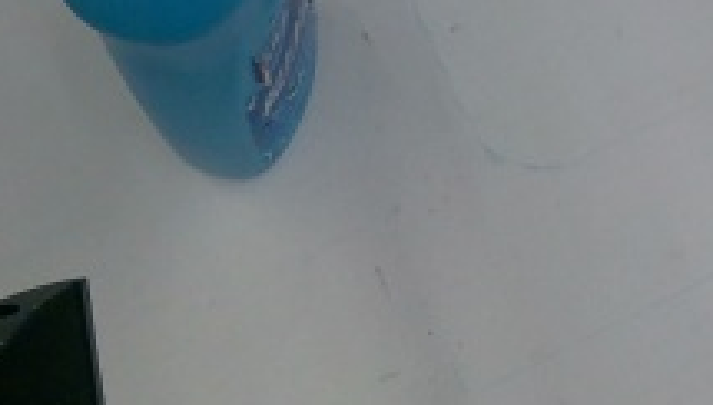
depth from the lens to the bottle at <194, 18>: 15.5cm
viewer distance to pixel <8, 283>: 29.7cm
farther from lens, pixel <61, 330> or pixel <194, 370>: Pixel <194, 370>
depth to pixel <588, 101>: 32.5cm
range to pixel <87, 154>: 30.8cm
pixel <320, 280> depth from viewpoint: 30.5cm
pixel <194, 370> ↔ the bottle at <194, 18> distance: 18.1cm
